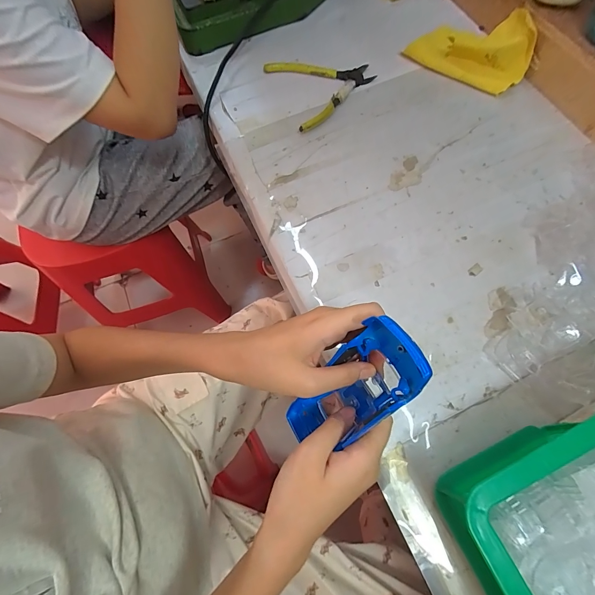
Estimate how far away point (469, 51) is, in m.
0.428
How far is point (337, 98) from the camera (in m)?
0.446
